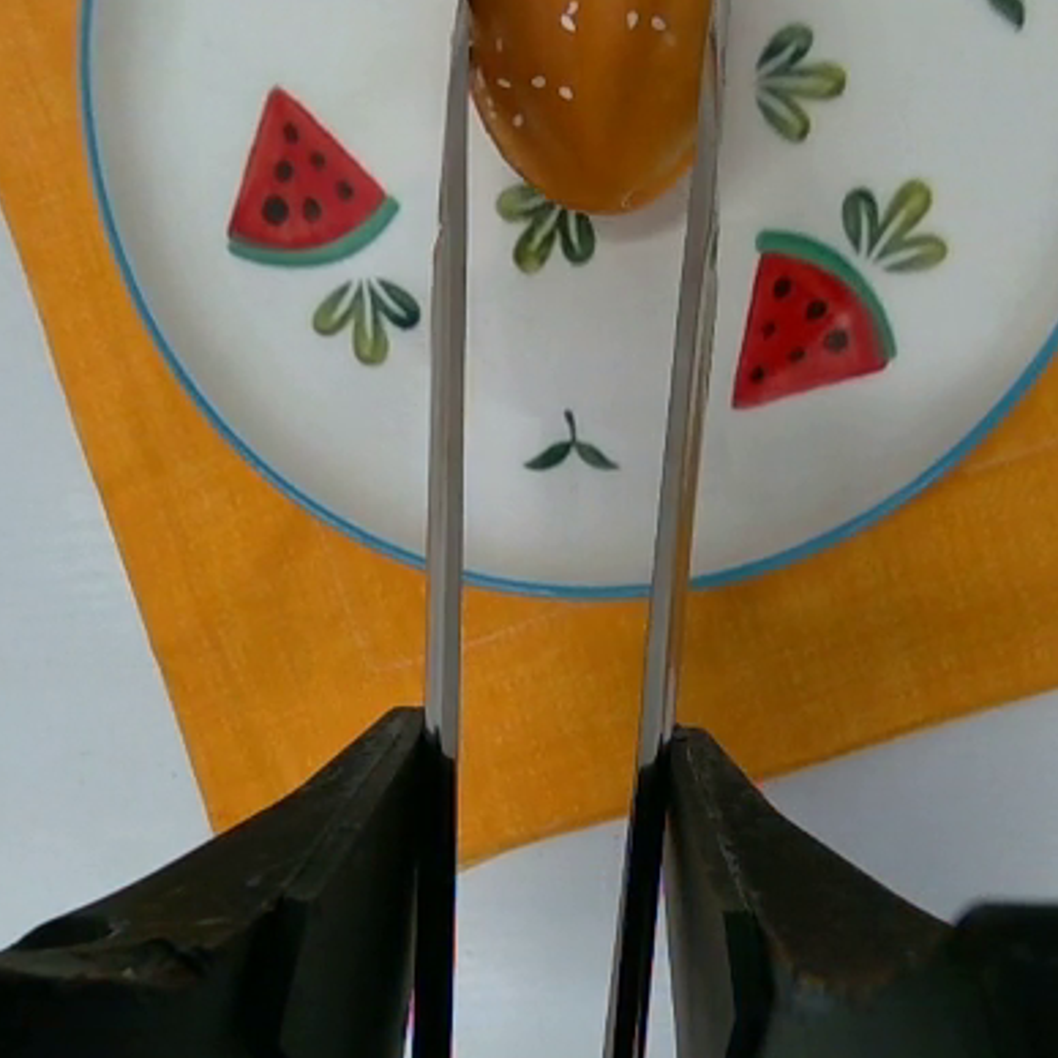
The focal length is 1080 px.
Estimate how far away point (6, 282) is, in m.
0.238
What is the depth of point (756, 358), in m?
0.217
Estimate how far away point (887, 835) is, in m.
0.237
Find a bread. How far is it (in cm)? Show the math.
Position in the image: (584, 83)
Edge pixels: (473, 85), (699, 85)
Span in the image = 699 - 473 = 226 px
Real span ~ 3.7 cm
Depth = focal length * real span / span in the image = 1080 * 3.7 / 226 = 17.7 cm
